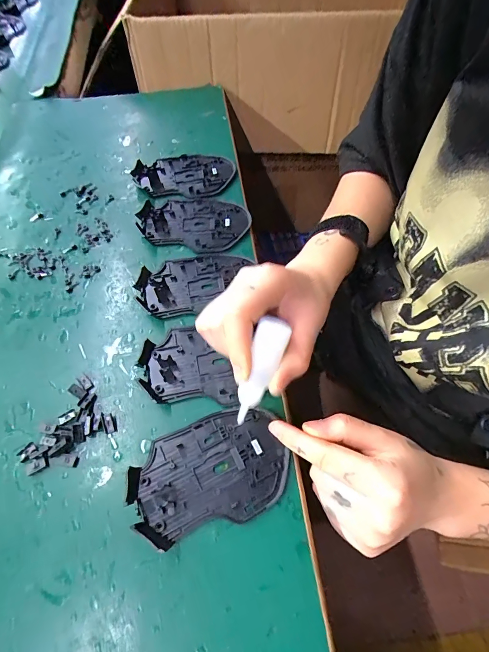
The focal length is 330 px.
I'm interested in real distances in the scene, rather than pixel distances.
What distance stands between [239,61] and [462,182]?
1.394 feet

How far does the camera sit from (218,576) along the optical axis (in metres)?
0.217

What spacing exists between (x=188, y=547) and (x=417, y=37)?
38.6 centimetres

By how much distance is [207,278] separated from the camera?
32.4 cm

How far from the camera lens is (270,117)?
0.539 meters

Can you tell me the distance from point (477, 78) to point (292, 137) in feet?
1.271

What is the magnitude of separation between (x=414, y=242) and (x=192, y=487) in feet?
0.853

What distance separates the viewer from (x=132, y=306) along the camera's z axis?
0.311 metres

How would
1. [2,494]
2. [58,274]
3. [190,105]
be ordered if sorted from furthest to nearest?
[190,105]
[58,274]
[2,494]

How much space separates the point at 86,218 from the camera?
365 millimetres

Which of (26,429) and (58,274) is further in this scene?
(58,274)

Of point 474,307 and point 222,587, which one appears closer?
point 222,587

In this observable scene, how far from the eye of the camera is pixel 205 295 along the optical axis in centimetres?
31.6

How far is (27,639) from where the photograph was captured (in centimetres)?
19.7

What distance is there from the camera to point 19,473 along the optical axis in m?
0.241

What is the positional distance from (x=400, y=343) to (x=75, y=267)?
31.4cm

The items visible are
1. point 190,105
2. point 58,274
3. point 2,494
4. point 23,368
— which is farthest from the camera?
point 190,105

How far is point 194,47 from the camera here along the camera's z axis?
0.522 m

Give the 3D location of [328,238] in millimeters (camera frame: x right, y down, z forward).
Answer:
(80, -83, 316)

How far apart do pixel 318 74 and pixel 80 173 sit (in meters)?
0.374

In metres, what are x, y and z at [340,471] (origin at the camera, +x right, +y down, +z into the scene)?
(0.062, 0.094, 0.216)

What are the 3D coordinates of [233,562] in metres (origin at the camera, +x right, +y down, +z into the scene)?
(-0.007, 0.157, 0.221)
